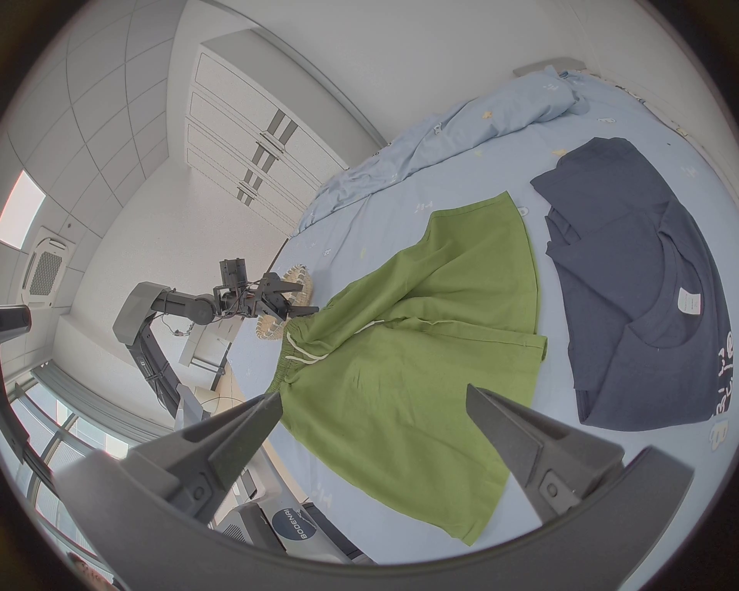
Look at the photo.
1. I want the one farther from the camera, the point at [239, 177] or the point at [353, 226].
The more distant is the point at [239, 177].
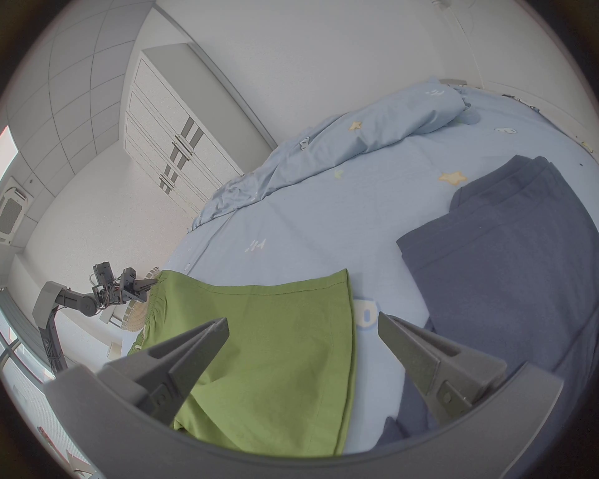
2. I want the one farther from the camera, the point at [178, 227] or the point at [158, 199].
The more distant is the point at [178, 227].
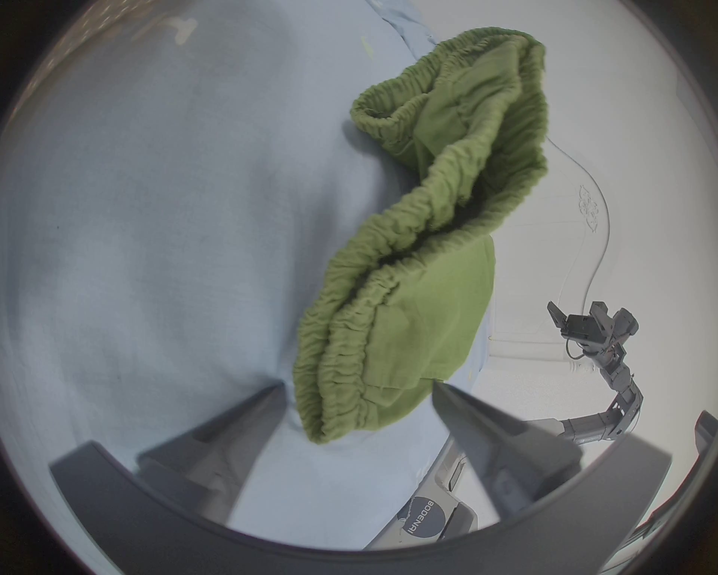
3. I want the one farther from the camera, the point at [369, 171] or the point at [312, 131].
The more distant is the point at [369, 171].
